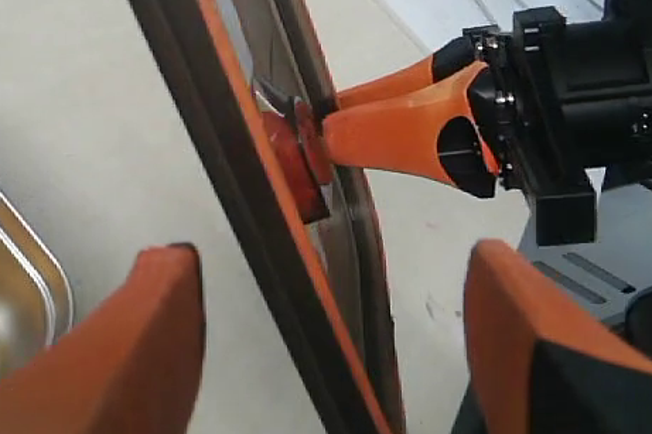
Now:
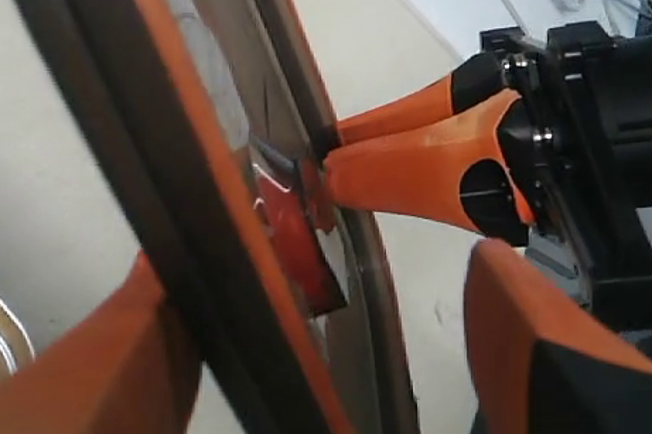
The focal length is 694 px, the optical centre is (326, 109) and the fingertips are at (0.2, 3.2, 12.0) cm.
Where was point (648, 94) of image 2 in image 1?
[593, 60]
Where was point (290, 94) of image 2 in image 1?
[292, 54]
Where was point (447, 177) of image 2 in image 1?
[426, 134]
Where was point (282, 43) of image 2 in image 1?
[285, 5]
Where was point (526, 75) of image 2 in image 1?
[496, 55]
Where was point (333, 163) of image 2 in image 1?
[330, 123]
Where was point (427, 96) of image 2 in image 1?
[412, 72]
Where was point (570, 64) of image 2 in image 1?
[529, 39]
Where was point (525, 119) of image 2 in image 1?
[491, 84]
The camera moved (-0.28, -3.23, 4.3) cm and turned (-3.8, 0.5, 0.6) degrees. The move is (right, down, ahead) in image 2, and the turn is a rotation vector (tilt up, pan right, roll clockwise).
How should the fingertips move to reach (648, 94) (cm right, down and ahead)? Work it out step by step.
In image 1: (593, 60)
Lens distortion: small
Without the rotation = (593, 60) rotated by (3.8, -0.5, -0.6) degrees = (587, 11)
Parallax in y = 11 - 94 = -83 px
Pixels from centre = 11 - 109 = -98 px
Depth = (focal length * move down - pixels from centre * move ahead) / parallax = (694 * (-3.23) - (-98) * 4.3) / (-83) = (-2241.62 - (-421.4)) / (-83) = -1820.22 / (-83) = 21.9 cm
Right of the camera: about 10.0 cm
Down from the camera: about -0.5 cm
Offset = (right, down, depth) - fingertips = (10.0, -0.5, 21.9) - (0.2, 3.2, 12.0) = (9.8, -3.7, 9.9) cm
If I closed now, would that point be between the fingertips? no
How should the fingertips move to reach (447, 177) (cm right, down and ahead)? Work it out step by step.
In image 1: (426, 134)
Lens distortion: small
Without the rotation = (426, 134) rotated by (3.8, -0.5, -0.6) degrees = (420, 87)
Parallax in y = 87 - 177 = -90 px
Pixels from centre = 87 - 109 = -22 px
Depth = (focal length * move down - pixels from centre * move ahead) / parallax = (694 * (-3.23) - (-22) * 4.3) / (-90) = (-2241.62 - (-94.6)) / (-90) = -2147.02 / (-90) = 23.9 cm
Right of the camera = (x - centre x) * depth / focal length = (447 - 326) * 23.9 / 694 = 4.2 cm
Down from the camera = (y - centre y) * depth / focal length = (177 - 109) * 23.9 / 694 = 2.3 cm
Offset = (right, down, depth) - fingertips = (4.2, 2.3, 23.9) - (0.2, 3.2, 12.0) = (4.0, -0.9, 11.9) cm
If I closed now, would that point be between the fingertips? no
